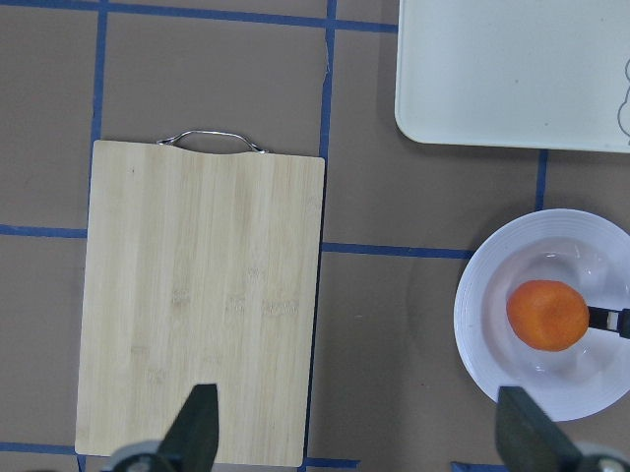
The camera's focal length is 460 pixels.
lateral move to align with the plate at (574, 248) (cm):
right: 26.4
remaining stroke from the jaw tips to the plate at (574, 248) (cm):
33.2
tool tip to the orange at (547, 314) along axis (cm):
27.8
